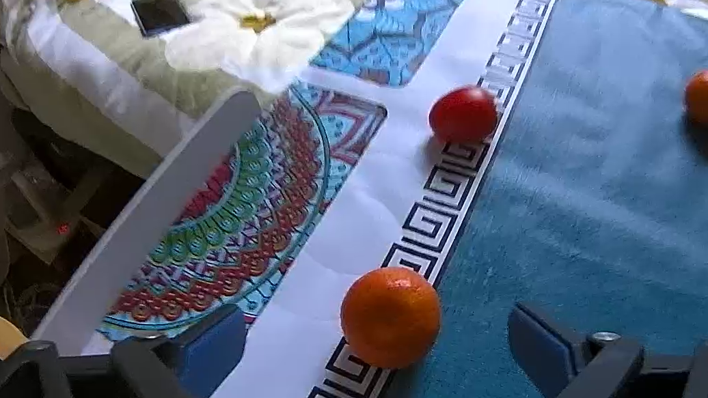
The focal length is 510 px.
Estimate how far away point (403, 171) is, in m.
0.26
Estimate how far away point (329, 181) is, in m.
0.26
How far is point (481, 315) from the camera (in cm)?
20.8
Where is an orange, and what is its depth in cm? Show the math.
Location: (391, 317)
Edges: (390, 267), (390, 370)
Apparent span = 370 - 267 = 103 px
True span ≈ 4.0 cm
Distance = focal length * true span / apparent span = 510 * 4.0 / 103 = 19.8 cm
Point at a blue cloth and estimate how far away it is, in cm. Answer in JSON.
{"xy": [659, 242], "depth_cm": 21.9}
